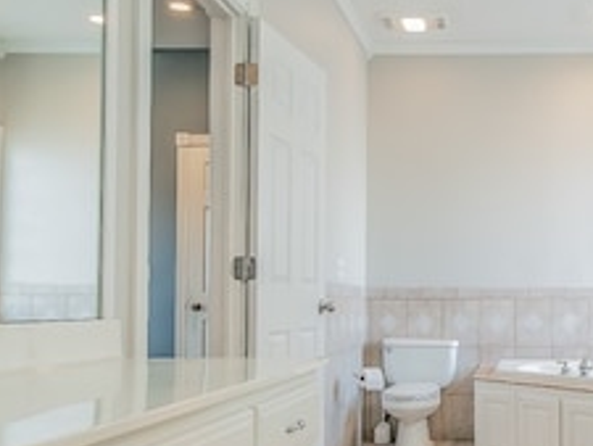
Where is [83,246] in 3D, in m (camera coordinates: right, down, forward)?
(-0.46, 0.08, 1.79)

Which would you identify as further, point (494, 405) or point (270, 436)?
point (494, 405)

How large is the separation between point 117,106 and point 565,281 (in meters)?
3.11

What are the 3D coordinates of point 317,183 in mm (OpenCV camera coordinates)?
(141, -170, 3218)

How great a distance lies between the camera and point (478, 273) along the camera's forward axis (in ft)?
14.0

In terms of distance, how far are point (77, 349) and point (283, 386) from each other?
54 cm

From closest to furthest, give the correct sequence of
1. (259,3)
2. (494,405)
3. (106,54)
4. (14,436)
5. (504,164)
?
(14,436) < (106,54) < (259,3) < (494,405) < (504,164)

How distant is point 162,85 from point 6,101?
2878 millimetres

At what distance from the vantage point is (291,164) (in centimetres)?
296

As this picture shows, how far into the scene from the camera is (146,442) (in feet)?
3.10

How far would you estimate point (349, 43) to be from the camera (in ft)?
14.0

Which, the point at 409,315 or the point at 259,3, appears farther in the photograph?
the point at 409,315

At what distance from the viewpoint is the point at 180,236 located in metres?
4.38

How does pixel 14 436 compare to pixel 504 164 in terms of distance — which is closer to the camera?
pixel 14 436

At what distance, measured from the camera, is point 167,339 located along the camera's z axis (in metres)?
4.31

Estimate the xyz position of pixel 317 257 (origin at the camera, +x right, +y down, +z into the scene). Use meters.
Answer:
(0.13, 0.17, 3.18)

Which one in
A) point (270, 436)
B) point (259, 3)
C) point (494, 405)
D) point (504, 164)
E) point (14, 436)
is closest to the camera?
point (14, 436)

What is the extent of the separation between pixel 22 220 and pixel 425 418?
2918 mm

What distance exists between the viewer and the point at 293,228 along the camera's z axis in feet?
9.64

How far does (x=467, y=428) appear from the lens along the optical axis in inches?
161

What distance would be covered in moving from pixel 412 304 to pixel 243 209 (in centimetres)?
203

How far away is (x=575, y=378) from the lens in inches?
122

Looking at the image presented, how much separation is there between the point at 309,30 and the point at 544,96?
172cm
